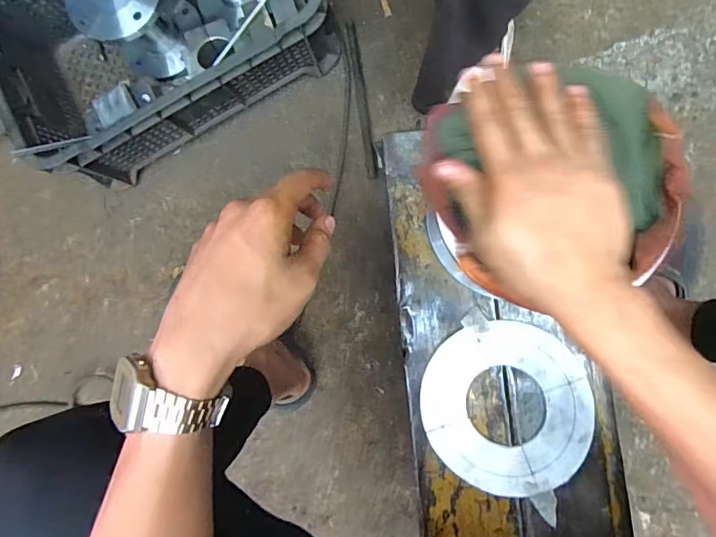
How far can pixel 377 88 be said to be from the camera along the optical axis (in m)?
0.814

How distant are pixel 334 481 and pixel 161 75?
2.633 ft

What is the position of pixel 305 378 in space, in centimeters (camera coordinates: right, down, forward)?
(-8.3, 16.8, 76.1)

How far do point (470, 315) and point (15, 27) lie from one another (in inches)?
36.09

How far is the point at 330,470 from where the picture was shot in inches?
31.96

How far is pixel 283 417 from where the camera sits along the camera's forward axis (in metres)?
0.823

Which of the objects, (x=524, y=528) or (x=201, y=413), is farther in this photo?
(x=524, y=528)

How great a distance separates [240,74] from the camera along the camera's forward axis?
2.284 feet

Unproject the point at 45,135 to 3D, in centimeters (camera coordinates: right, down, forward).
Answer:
(-50.8, -22.0, 74.4)

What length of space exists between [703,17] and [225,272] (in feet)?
3.063

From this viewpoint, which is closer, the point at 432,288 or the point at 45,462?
the point at 45,462

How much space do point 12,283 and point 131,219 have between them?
9.44 inches

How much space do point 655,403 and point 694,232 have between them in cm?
61.8

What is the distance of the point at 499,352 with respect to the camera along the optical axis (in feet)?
1.581

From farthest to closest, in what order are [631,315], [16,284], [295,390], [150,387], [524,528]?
[16,284]
[295,390]
[524,528]
[631,315]
[150,387]

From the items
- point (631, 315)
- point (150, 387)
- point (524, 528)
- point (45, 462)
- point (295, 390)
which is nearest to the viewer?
point (150, 387)

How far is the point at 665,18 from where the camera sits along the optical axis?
0.756 metres

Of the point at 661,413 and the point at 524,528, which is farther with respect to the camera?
the point at 524,528

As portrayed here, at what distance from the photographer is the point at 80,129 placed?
80.2 centimetres

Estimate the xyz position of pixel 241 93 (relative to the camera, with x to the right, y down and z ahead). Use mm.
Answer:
(-200, -303, 776)

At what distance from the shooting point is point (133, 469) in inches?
9.56

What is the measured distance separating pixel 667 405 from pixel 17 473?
41.6 centimetres

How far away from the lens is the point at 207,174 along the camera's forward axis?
32.92 inches
